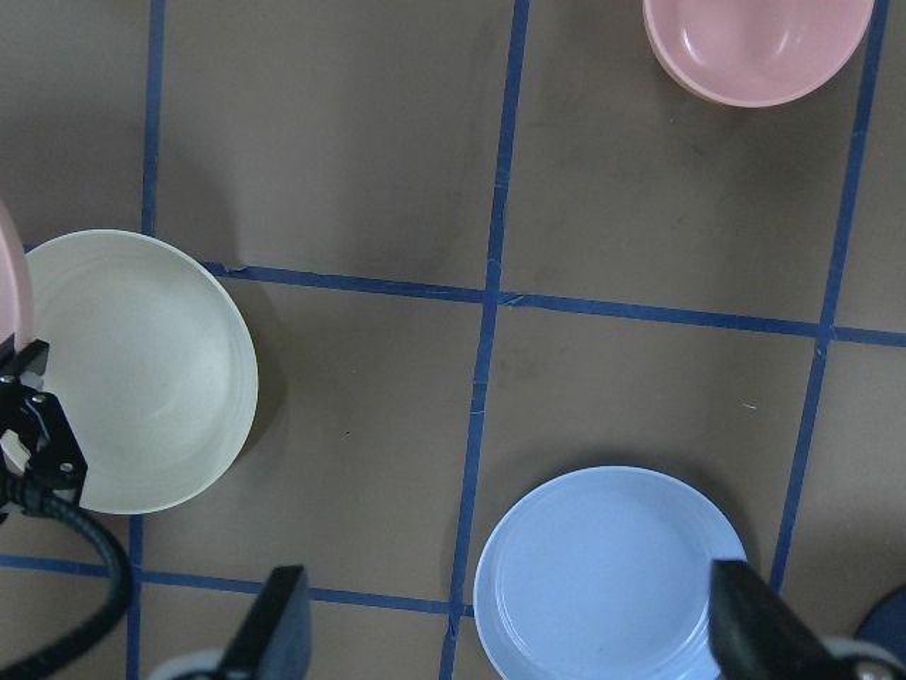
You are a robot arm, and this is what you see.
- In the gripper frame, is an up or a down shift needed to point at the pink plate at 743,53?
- Up.
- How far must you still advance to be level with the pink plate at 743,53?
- Roughly 0.298m.
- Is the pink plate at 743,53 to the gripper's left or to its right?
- Right.
